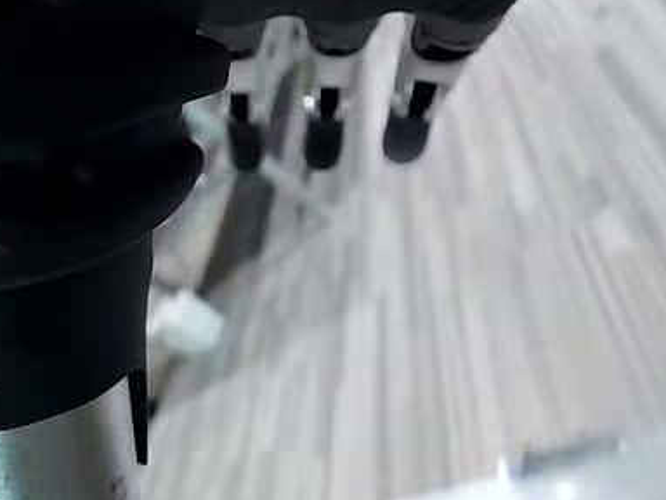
1. If you measured from the camera, would the spot at pixel (363,306) or the spot at pixel (28,320) be closer?
a) the spot at pixel (28,320)
b) the spot at pixel (363,306)
a)
2. If you measured from the camera, would the spot at pixel (432,396) or the spot at pixel (394,113) be closer?
a) the spot at pixel (432,396)
b) the spot at pixel (394,113)
b)
3. If you measured from the camera, would the spot at pixel (548,257) or the spot at pixel (207,87) be closer?
a) the spot at pixel (207,87)
b) the spot at pixel (548,257)
a)
4. distance the spot at pixel (432,396) and the spot at pixel (363,306)
a) 10.3in
b) 4.9in
c) 21.5in
a)
5. Camera distance of the spot at pixel (609,216)?
a) 16.5in
b) 31.5in
b)
